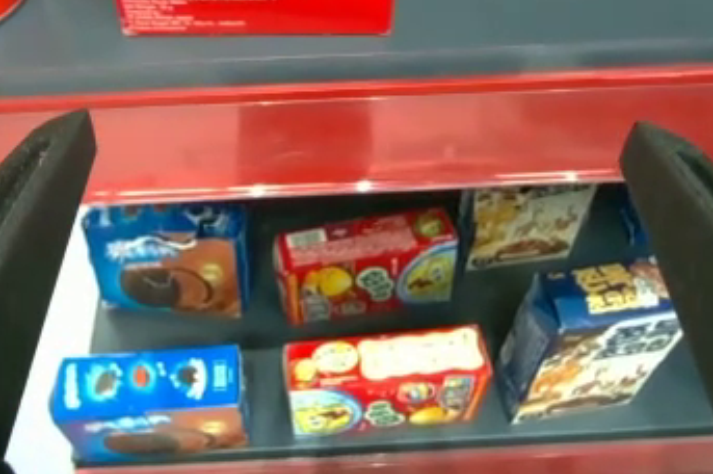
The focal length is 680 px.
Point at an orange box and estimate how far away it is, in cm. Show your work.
Location: (375, 381)
Opposite edges: (288, 391), (491, 371)
Size in the image = √((491 − 288)² + (391 − 371)²) = 204 px
True size ≈ 14.1 cm
Distance from the camera = focal length × true size / size in the image = 680 × 14.1 / 204 = 47.0 cm
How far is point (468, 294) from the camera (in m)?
0.581
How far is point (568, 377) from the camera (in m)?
0.463
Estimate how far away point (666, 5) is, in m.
0.236
